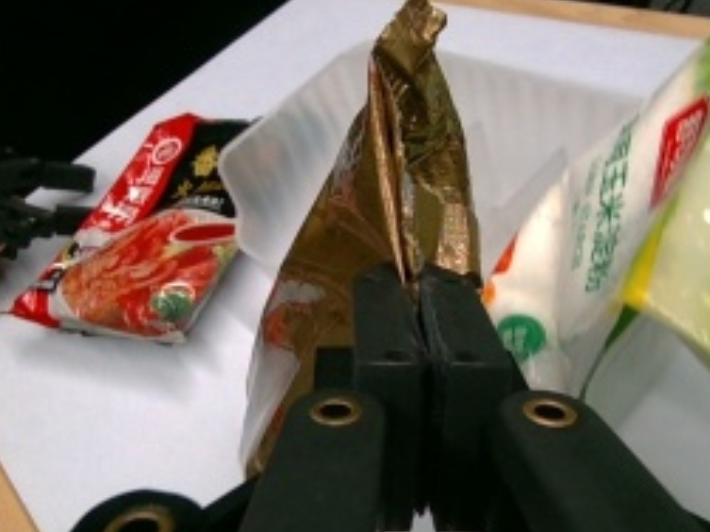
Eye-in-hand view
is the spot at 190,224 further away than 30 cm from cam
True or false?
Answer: true
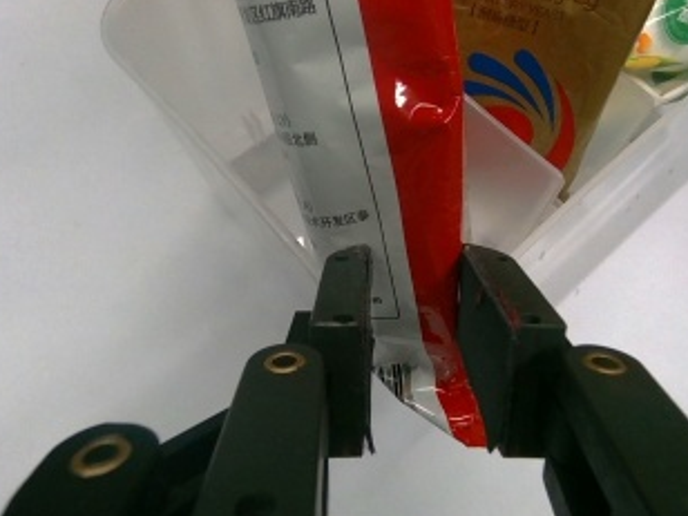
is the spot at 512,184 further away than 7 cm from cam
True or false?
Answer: true
